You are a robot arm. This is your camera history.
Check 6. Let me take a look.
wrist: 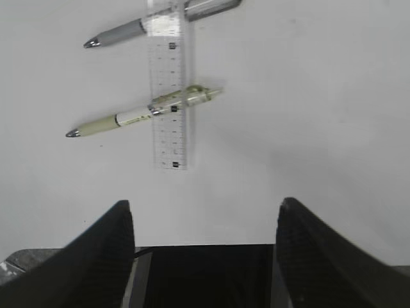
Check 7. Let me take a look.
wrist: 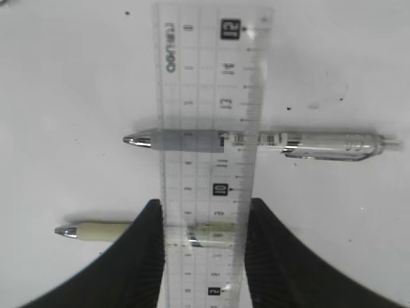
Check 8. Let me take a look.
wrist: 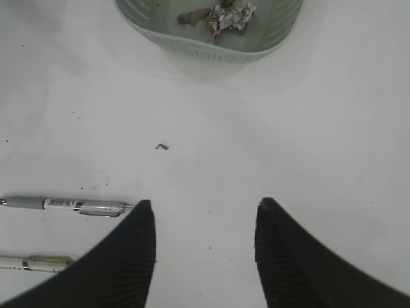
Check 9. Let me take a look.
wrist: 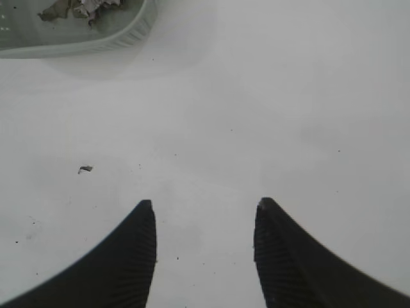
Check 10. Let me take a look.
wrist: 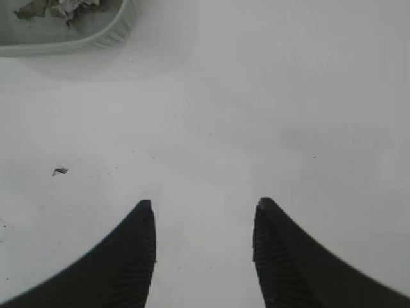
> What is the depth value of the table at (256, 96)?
29.0 cm.
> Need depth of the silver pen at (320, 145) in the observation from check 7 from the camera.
16.8 cm.
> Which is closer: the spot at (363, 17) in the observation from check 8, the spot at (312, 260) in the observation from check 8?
The spot at (312, 260) in the observation from check 8.
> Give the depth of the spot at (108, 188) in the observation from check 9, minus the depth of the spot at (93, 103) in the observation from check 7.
12.0 cm.
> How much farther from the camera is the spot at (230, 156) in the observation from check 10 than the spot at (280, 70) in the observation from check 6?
4.5 cm.
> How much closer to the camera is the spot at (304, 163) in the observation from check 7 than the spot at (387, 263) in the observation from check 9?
12.3 cm.
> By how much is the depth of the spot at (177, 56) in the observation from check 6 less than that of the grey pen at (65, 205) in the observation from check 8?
8.1 cm.
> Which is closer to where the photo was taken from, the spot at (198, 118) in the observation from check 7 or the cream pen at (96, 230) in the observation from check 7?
The spot at (198, 118) in the observation from check 7.
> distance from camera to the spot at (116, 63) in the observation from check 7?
16.4 cm.
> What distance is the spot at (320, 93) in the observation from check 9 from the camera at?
28.6 cm.
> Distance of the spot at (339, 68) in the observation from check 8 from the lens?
33.9 cm.
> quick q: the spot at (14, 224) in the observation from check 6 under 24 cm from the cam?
No.
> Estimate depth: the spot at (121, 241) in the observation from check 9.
8.7 cm.
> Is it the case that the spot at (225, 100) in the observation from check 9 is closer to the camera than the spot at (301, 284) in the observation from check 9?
No.
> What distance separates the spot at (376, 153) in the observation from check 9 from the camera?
29.3 cm.
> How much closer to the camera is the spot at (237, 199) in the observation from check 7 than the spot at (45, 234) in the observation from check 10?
18.0 cm.
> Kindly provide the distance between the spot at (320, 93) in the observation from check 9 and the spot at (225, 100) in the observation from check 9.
8.6 cm.
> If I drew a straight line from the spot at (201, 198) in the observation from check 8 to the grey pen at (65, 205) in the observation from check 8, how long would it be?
14.3 cm.
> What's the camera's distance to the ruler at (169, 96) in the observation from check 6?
26.2 cm.
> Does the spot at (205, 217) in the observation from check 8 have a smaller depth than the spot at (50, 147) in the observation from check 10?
No.
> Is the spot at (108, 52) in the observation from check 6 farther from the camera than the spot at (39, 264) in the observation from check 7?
Yes.
